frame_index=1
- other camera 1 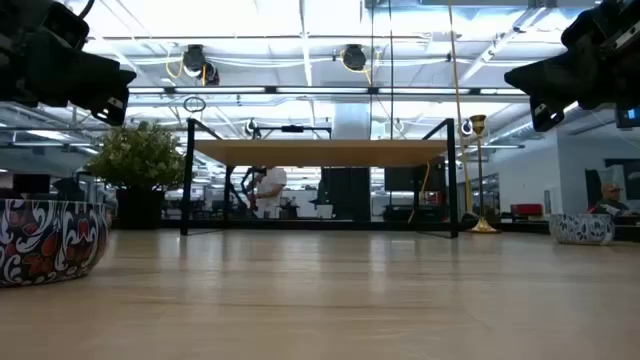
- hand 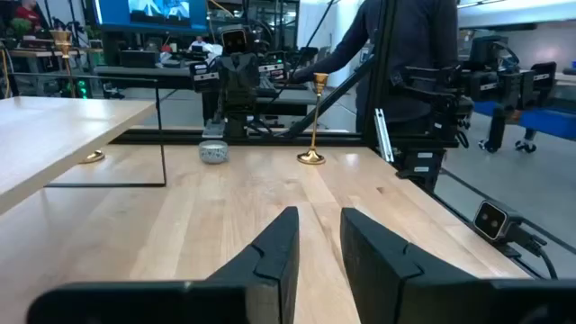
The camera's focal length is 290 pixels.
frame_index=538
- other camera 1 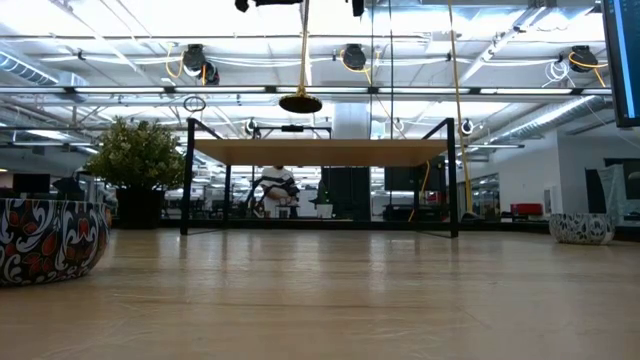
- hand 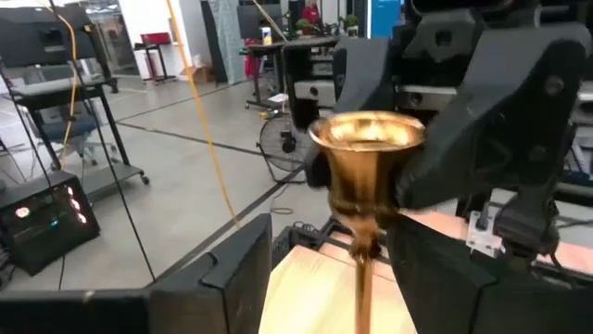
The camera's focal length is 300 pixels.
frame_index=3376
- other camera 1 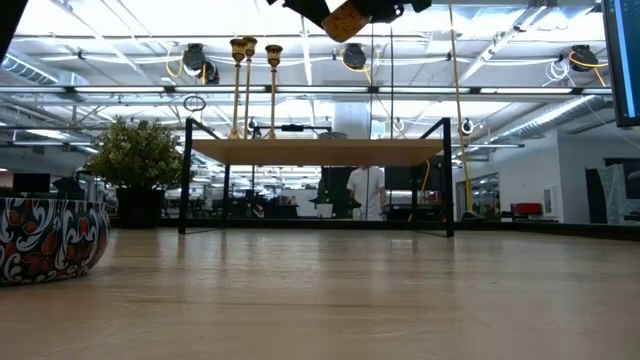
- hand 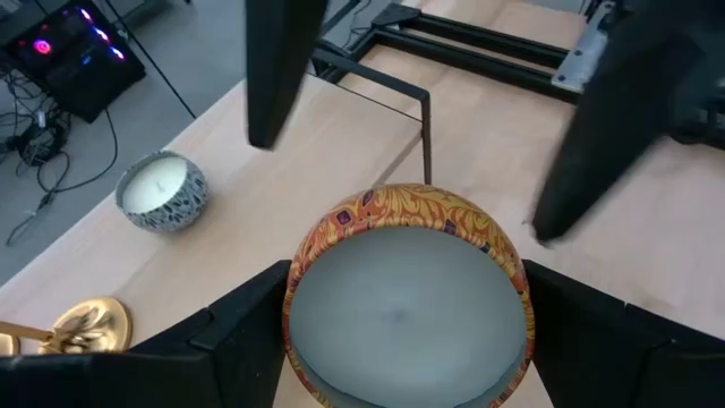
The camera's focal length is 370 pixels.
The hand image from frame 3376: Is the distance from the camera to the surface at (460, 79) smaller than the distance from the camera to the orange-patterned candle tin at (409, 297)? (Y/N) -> N
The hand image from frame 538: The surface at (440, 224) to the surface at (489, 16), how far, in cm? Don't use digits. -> sixty-six centimetres
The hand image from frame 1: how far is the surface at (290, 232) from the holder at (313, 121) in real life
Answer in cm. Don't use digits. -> sixty-six centimetres
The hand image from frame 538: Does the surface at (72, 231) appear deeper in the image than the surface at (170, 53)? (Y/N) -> N
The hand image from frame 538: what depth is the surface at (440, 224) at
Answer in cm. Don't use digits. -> seventy-one centimetres
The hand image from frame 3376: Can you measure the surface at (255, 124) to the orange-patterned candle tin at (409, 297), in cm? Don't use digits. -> six centimetres
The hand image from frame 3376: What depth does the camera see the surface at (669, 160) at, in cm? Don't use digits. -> forty-one centimetres
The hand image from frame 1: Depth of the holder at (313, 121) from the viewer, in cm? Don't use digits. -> seventy-two centimetres
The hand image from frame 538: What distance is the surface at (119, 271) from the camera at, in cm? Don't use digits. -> one hundred eighty-four centimetres
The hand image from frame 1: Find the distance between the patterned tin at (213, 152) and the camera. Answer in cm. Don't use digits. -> sixty-one centimetres
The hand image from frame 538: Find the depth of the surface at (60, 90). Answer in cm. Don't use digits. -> two hundred thirteen centimetres
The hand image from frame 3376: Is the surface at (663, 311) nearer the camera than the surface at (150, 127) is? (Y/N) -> Y
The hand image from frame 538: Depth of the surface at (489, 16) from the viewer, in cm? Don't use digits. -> thirteen centimetres
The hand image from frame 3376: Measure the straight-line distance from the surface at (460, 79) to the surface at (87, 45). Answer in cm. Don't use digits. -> two hundred nineteen centimetres
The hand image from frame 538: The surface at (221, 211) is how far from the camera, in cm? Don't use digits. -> two hundred thirty-seven centimetres
